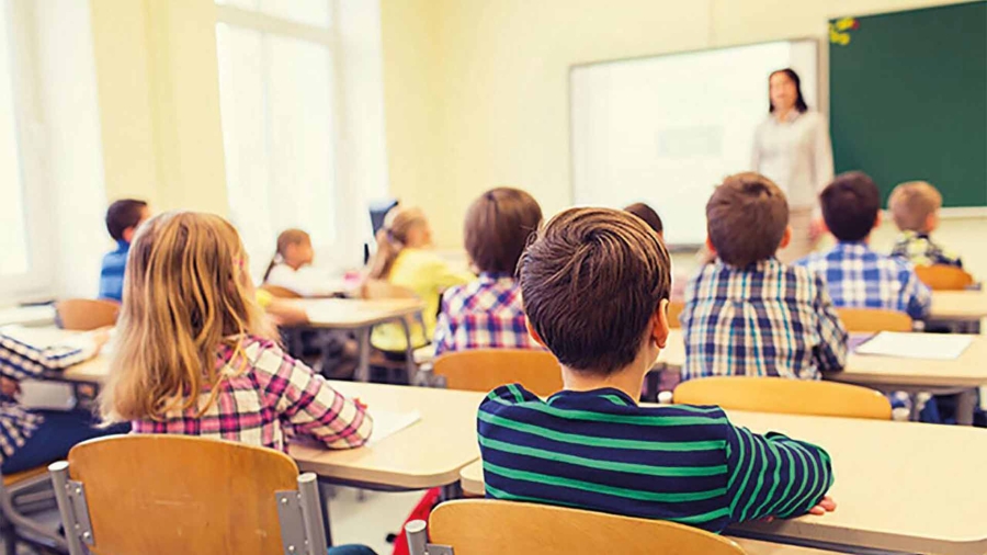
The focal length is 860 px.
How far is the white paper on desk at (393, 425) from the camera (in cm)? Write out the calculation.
Endpoints: (371, 417), (421, 417)
Real size ~ 10.4 cm
Apparent size = 421 - 371 = 50 px
Depth = focal length * real size / apparent size = 860 * 10.4 / 50 = 178.9 cm
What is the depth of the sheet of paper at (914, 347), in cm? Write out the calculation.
Endpoints: (861, 343), (968, 347)
Real size ~ 29.3 cm
Apparent size = sqrt((968 - 861)**2 + (347 - 343)**2) = 107 px
Depth = focal length * real size / apparent size = 860 * 29.3 / 107 = 235.5 cm
